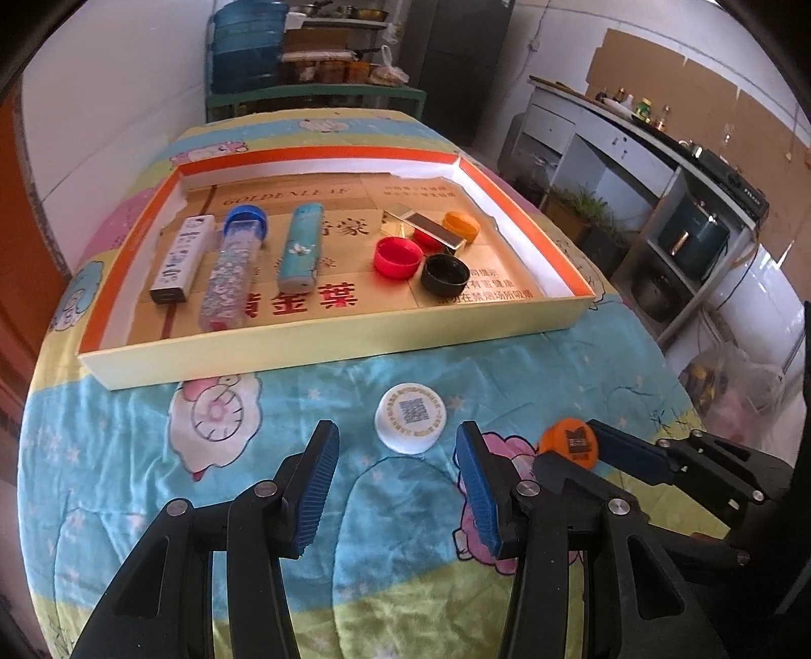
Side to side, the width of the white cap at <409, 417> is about 28 millimeters.
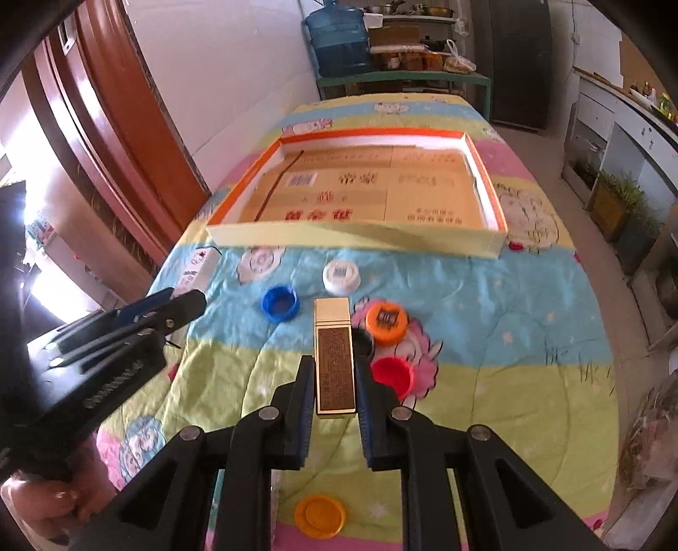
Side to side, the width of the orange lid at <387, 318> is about 29 millimeters.
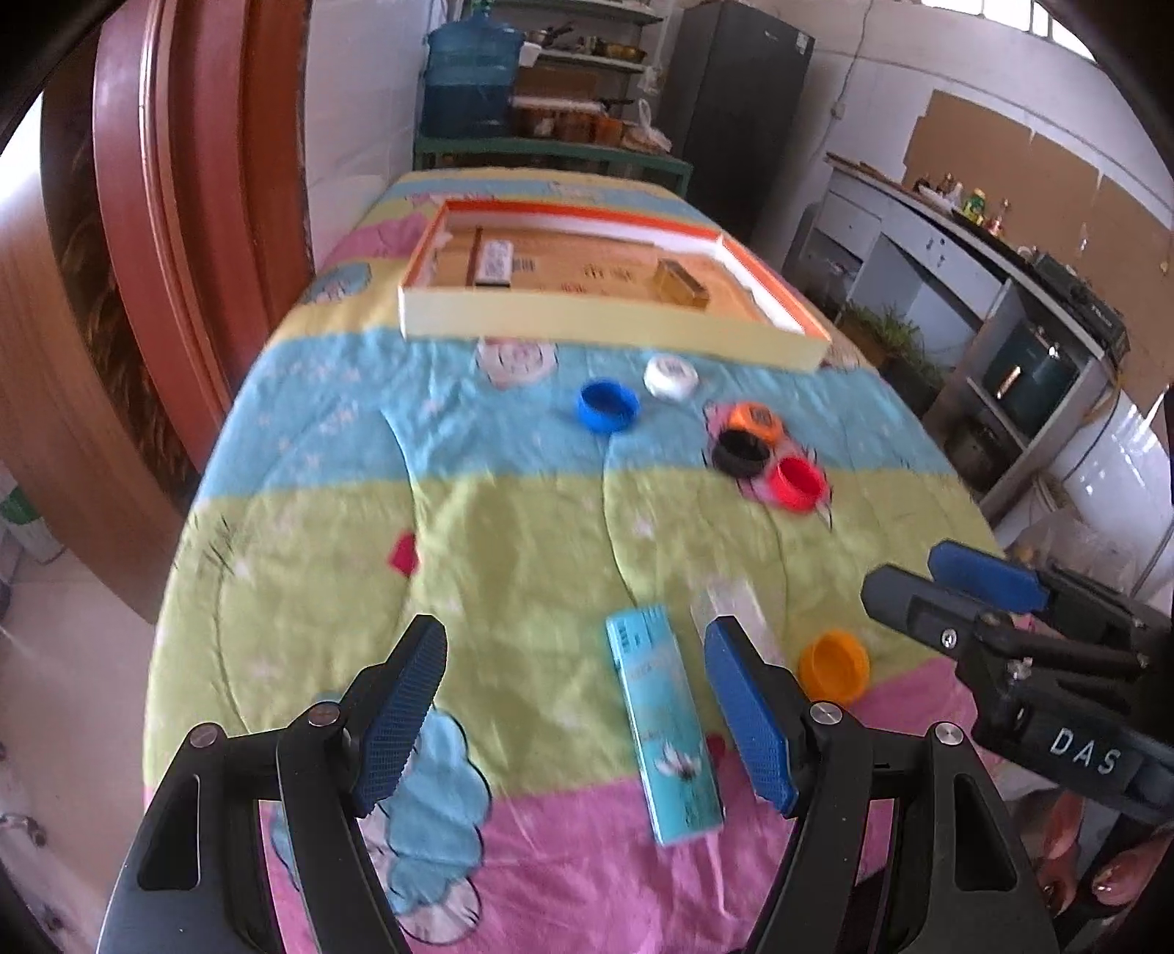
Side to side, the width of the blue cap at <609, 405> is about 31 millimeters.
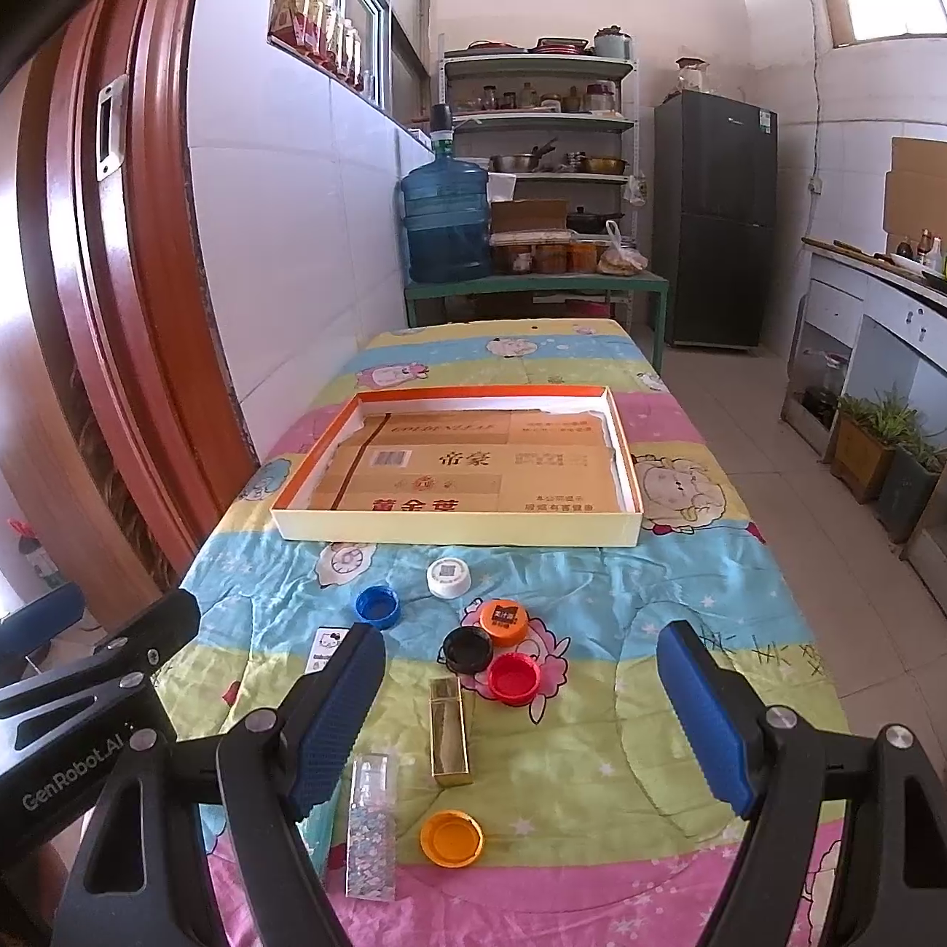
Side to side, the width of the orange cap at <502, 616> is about 30 millimeters.
